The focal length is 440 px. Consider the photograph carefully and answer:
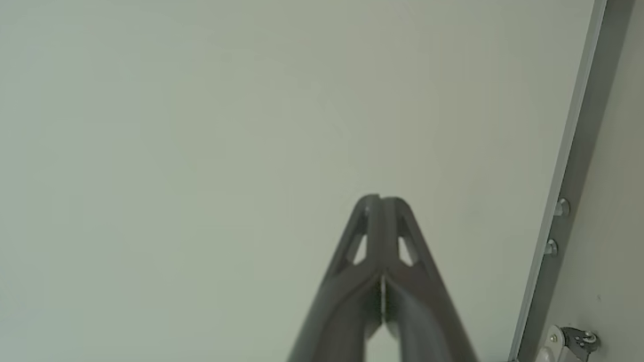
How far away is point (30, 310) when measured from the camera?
0.835 m

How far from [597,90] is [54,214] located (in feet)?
3.062

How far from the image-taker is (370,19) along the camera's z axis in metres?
0.610

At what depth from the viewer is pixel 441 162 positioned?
2.355 feet

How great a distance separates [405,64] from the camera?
2.100 feet

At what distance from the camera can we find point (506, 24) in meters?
0.611

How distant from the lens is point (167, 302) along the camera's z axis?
83.8 centimetres

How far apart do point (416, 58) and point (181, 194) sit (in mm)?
430

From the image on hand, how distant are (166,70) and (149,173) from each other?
6.70 inches

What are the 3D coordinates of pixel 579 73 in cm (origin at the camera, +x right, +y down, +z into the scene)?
(40.6, -17.0, 64.5)

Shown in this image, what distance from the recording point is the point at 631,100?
62.8 centimetres

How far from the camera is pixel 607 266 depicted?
70.1 centimetres

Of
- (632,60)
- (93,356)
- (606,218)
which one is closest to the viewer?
(632,60)

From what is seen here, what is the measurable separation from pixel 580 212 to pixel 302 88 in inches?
22.21

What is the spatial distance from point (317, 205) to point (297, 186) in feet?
0.164

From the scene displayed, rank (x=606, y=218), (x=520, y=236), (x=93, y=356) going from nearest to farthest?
1. (x=606, y=218)
2. (x=520, y=236)
3. (x=93, y=356)

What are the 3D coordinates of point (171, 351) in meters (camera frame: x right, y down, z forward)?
(-0.296, 0.341, 0.901)

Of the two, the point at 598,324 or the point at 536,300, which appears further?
the point at 536,300

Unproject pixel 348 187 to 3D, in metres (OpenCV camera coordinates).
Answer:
(0.046, 0.012, 0.735)

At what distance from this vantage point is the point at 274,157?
2.318 feet

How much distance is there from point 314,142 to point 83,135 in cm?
34.2

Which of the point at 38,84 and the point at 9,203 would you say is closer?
the point at 38,84
